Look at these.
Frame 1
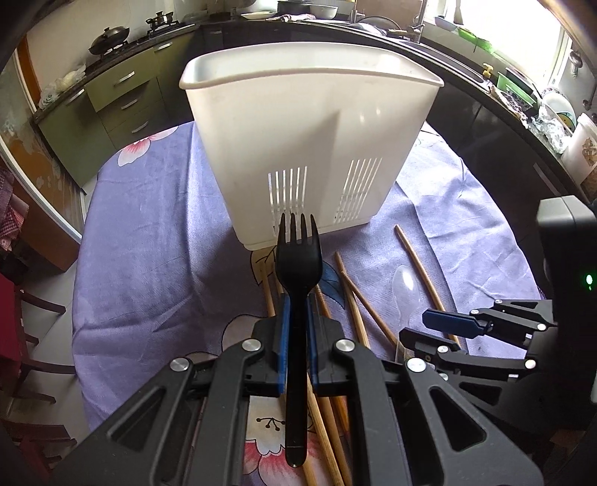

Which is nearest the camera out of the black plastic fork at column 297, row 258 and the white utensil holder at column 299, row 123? The white utensil holder is in front.
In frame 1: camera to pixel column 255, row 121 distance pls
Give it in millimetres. 94 millimetres, roughly.
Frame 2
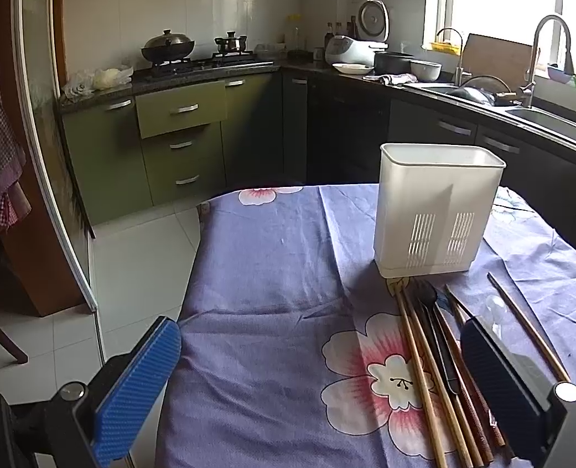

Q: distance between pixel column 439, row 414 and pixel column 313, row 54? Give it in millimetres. The distance is about 2419 millimetres.
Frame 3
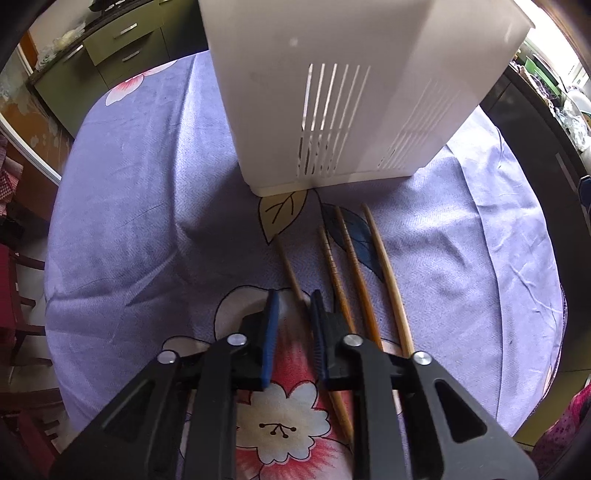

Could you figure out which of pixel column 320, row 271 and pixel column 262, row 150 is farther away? Pixel column 320, row 271 is the farther one.
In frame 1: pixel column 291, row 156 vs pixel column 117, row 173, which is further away It's pixel column 117, row 173.
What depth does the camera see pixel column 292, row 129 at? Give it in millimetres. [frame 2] The depth is 1975 millimetres.
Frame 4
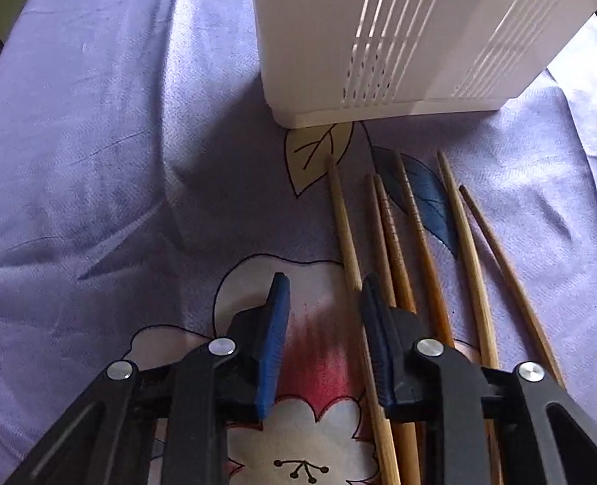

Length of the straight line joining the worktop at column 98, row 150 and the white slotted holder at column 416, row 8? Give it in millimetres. Just about 159 millimetres.
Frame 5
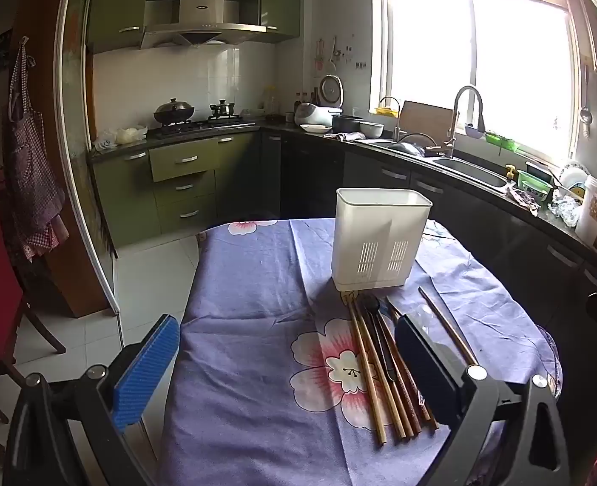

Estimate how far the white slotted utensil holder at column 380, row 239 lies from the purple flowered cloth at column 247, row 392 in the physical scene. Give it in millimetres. That's roughly 278 millimetres.
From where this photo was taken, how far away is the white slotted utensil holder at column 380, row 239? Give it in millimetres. It's about 377 millimetres away.
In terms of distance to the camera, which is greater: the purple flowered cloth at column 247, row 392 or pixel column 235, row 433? The farther one is the purple flowered cloth at column 247, row 392.
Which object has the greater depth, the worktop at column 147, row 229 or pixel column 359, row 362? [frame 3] The worktop at column 147, row 229 sits farther back.
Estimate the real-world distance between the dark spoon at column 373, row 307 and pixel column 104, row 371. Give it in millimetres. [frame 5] 380 millimetres
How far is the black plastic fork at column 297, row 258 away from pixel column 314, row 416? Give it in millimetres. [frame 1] The distance is about 127 millimetres.
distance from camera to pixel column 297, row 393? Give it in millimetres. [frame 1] Looks like 86 millimetres.
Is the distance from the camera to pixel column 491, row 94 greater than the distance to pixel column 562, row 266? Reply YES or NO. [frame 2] YES
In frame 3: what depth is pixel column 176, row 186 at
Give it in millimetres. Roughly 148 millimetres from the viewpoint.
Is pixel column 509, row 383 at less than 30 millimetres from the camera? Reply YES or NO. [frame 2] NO
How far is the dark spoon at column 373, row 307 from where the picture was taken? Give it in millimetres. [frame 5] Roughly 390 millimetres.
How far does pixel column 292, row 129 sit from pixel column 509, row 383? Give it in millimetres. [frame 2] Best guess: 2017 millimetres.
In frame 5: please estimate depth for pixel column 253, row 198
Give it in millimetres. Its depth is about 2136 millimetres.
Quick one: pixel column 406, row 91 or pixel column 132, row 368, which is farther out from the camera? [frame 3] Pixel column 132, row 368 is further away.
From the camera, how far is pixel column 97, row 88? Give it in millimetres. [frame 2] That's 1559 millimetres.
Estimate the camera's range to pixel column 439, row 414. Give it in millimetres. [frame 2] Looks like 257 millimetres.
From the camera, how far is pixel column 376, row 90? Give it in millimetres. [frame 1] Roughly 90 millimetres from the viewpoint.
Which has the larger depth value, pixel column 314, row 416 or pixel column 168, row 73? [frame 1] Pixel column 168, row 73 sits farther back.
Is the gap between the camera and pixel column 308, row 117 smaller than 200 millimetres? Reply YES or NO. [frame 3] YES
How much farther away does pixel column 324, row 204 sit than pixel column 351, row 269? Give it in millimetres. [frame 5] About 1175 millimetres further away.
